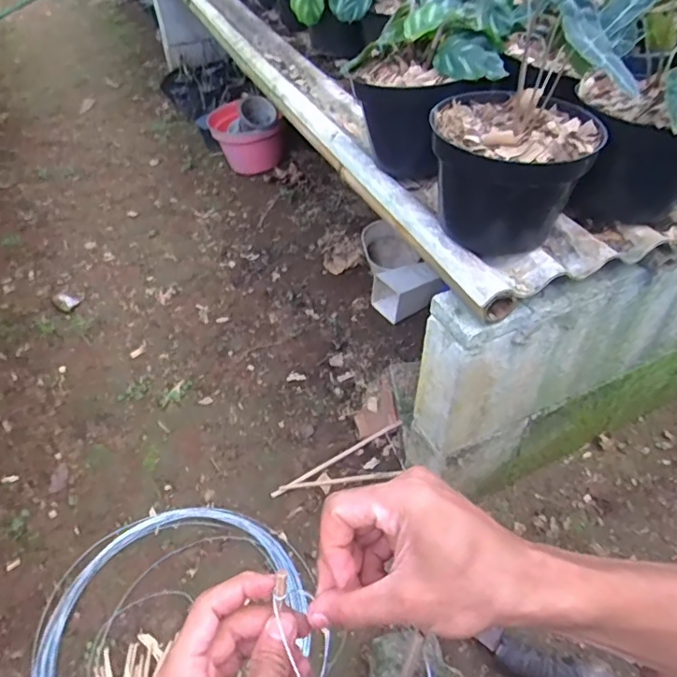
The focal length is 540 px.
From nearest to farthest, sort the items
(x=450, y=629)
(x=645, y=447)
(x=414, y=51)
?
(x=450, y=629)
(x=414, y=51)
(x=645, y=447)

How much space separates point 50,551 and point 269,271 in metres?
0.735

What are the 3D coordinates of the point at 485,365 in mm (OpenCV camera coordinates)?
(174, 31, 640)

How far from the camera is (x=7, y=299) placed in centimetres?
124.8

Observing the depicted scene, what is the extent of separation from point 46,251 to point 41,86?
1138mm

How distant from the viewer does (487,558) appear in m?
0.291

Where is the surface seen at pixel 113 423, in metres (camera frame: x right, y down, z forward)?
(-0.417, 0.157, 1.014)

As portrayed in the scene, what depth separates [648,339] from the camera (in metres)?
0.802

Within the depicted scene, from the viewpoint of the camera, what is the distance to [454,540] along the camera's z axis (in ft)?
0.954

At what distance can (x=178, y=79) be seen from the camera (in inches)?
76.60

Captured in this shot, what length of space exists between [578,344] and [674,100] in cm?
30.2

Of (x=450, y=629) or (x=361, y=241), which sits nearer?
(x=450, y=629)

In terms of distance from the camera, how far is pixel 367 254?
4.239 ft

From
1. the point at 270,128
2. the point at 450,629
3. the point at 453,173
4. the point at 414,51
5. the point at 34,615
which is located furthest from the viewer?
the point at 270,128

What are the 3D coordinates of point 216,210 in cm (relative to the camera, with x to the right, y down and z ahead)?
(-34.2, -35.8, 152.0)

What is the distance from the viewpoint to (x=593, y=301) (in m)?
0.668

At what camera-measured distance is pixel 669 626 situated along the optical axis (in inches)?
11.62

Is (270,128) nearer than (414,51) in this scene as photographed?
No

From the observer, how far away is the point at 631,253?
0.630m

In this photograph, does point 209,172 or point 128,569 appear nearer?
point 128,569

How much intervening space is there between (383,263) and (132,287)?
0.597 m

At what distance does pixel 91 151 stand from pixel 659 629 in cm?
192.5

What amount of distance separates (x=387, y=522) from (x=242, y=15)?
4.573ft
